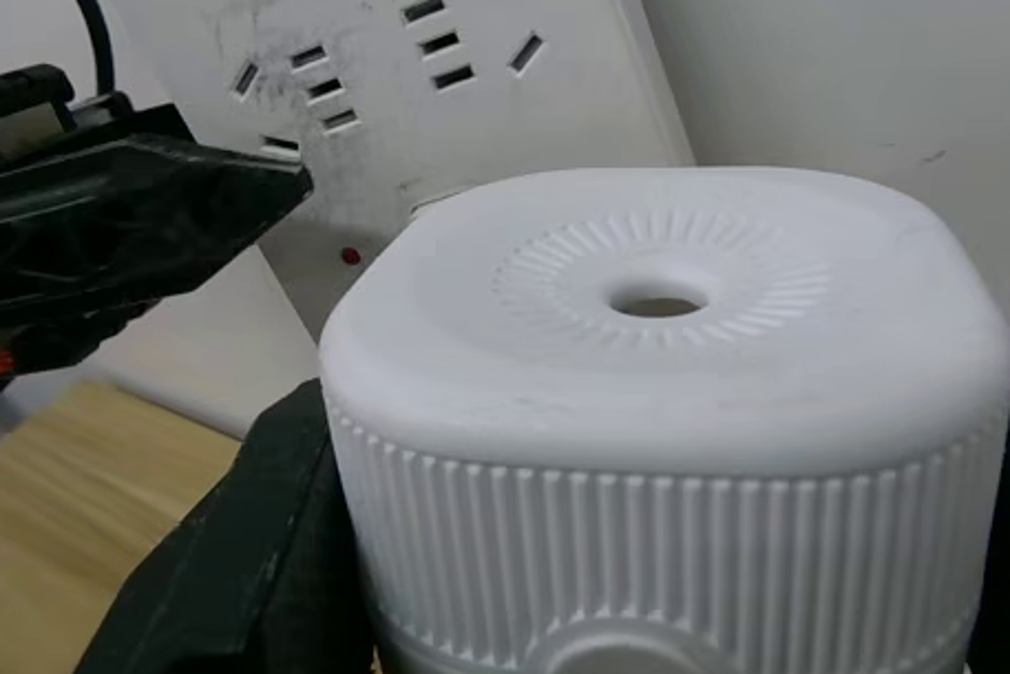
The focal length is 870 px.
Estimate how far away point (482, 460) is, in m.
0.06
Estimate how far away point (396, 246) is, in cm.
9.1
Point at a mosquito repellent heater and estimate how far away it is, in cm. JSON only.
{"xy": [668, 469], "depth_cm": 5.8}
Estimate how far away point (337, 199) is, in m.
0.18
